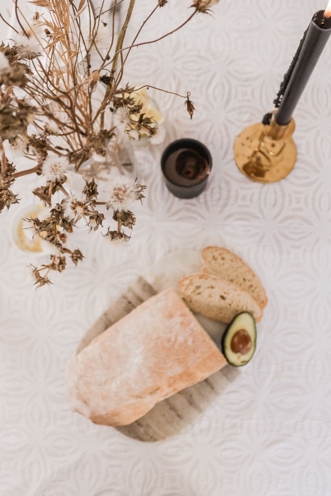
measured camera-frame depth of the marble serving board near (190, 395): 75.3 centimeters.
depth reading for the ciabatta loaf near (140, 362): 69.9 centimeters.
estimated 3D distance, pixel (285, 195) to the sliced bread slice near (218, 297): 20.6 centimeters.
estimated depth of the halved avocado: 72.0 centimeters.
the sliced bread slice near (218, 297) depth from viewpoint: 73.5 centimeters.
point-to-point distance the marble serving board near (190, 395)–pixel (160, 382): 8.0 centimeters.
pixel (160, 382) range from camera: 69.9 centimeters.
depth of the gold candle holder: 74.7 centimeters.
